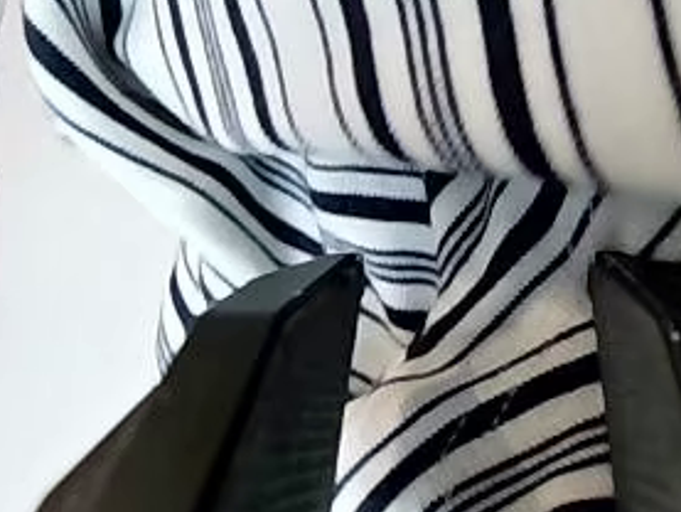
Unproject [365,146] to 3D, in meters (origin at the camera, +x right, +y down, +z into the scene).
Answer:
(0.004, -0.015, 0.105)

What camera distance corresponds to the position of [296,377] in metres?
0.078

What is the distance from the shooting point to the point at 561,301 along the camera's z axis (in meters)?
0.097

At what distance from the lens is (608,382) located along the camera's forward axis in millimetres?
83

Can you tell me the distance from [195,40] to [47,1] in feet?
0.147

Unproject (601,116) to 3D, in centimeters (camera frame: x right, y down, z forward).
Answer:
(2.8, -1.5, 7.6)

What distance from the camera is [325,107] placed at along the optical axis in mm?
106

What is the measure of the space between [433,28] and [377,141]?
1.9 centimetres

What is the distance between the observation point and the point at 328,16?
10.0 cm

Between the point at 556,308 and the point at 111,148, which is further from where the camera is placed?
the point at 111,148

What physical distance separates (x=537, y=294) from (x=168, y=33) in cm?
7.3

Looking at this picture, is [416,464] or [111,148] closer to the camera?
[416,464]

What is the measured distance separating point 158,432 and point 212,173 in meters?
0.081

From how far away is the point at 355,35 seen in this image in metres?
0.098

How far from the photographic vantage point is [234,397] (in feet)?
0.230

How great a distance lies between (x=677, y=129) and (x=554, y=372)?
0.039m

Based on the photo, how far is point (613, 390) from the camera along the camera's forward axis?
0.081 metres

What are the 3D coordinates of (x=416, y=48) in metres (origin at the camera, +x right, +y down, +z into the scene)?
(0.009, -0.026, 0.091)

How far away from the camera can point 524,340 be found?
10.0cm

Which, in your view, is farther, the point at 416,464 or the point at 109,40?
the point at 109,40

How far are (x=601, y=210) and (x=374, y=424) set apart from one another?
1.88 inches
